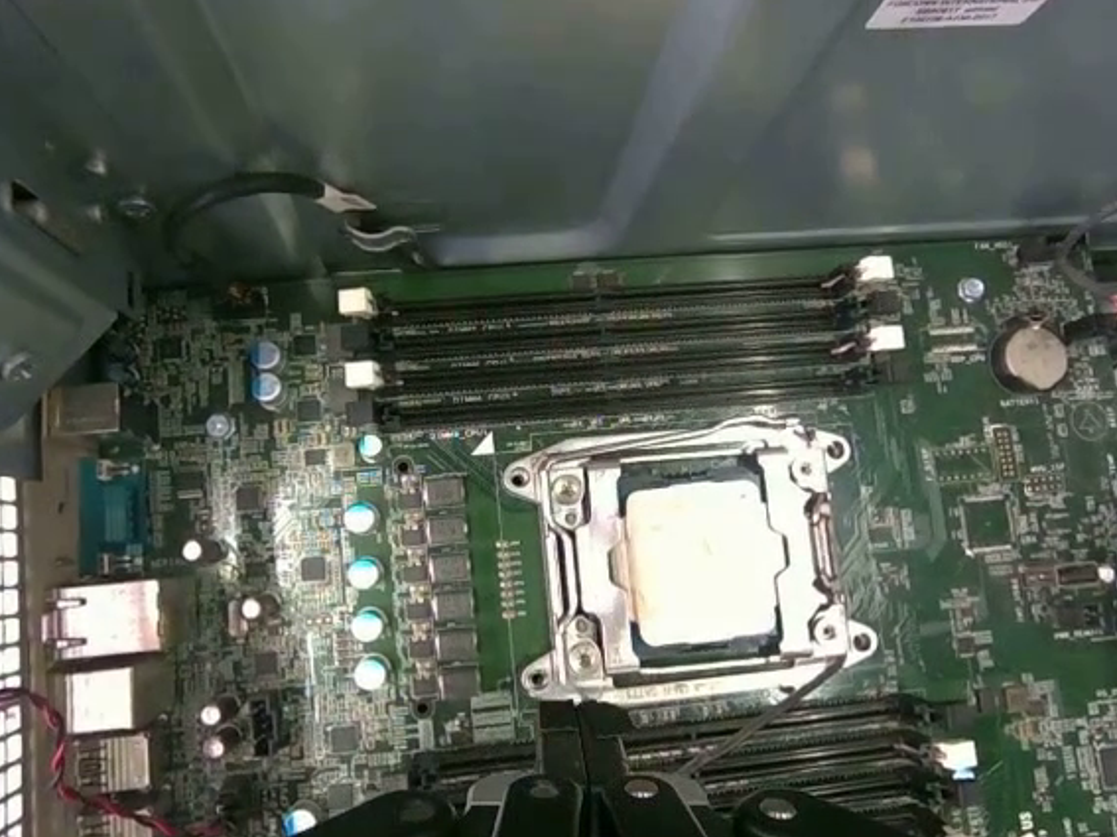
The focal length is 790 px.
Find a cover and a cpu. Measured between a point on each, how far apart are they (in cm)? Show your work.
Cover: at (566, 587), depth ≈ 21.5 cm
Cpu: at (704, 568), depth ≈ 21.6 cm
Difference across the image ≈ 3.8 cm
Depth difference = 21.6 - 21.5 = 0.1 cm
Total distance = √(difference across the image² + depth difference²) = √(3.8² + 0.1²) = 3.8 cm
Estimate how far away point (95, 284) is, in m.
0.162
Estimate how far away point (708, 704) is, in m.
0.218
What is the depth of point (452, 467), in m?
0.221
